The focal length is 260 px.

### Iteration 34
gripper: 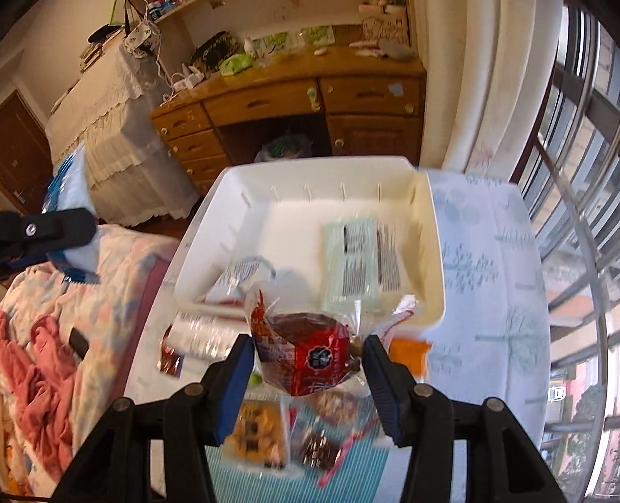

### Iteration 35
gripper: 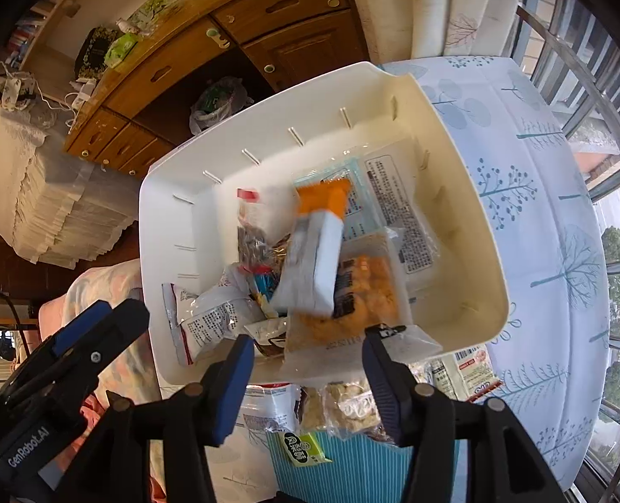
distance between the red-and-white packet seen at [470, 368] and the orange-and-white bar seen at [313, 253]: 7.1in
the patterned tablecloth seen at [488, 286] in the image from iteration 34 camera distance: 11.8in
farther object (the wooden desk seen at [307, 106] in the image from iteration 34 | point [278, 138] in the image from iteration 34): point [278, 138] in the image from iteration 34
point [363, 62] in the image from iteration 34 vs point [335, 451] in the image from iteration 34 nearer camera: point [335, 451] in the image from iteration 34
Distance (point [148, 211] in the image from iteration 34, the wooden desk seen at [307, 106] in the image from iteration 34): 50.8in
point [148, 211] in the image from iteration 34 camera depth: 58.3in
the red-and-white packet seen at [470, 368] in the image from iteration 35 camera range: 7.3in
